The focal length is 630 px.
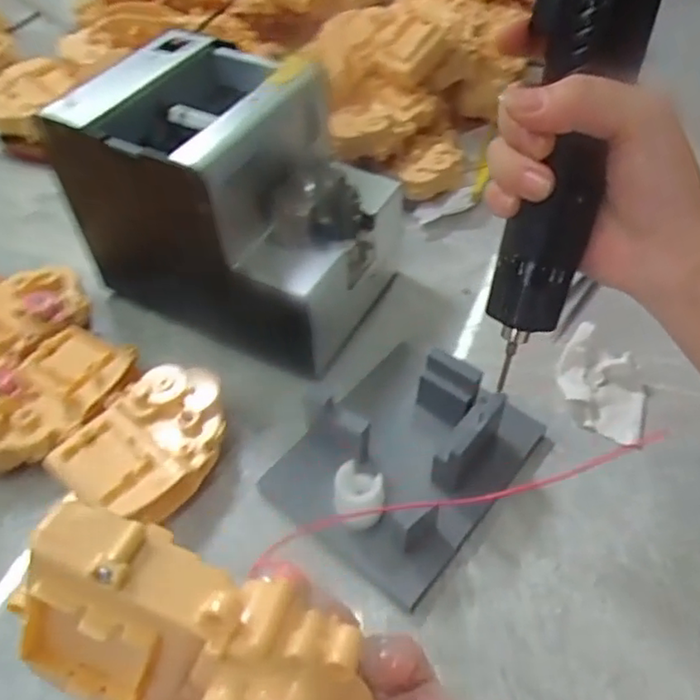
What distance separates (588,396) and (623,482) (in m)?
0.059

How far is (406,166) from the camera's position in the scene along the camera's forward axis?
1.630ft

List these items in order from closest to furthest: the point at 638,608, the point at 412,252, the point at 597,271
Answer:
the point at 597,271
the point at 638,608
the point at 412,252

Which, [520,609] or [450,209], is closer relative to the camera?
[520,609]

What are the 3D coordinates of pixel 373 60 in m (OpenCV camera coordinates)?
(0.020, -0.240, 0.520)

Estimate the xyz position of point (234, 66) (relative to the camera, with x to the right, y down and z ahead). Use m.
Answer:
(-0.076, -0.188, 0.415)

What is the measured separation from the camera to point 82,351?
0.390 metres

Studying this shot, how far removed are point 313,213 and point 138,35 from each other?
0.982ft

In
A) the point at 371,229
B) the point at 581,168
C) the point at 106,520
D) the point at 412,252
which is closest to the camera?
the point at 106,520

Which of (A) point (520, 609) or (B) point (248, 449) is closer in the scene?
(A) point (520, 609)

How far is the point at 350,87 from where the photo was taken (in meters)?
0.509

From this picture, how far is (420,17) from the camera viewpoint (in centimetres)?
52.2

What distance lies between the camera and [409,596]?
0.314m

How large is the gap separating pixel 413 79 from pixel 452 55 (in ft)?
0.135

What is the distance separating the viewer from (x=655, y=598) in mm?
316

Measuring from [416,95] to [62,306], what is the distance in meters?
0.320

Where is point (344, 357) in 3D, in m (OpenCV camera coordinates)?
(-0.004, 0.005, 0.416)

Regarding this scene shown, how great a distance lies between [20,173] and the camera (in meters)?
0.571

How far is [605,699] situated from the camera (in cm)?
28.7

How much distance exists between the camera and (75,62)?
1.936ft

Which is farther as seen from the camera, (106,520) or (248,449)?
(248,449)

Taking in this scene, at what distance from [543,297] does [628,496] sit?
15.6cm

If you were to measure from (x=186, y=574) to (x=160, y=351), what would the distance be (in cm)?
28.8
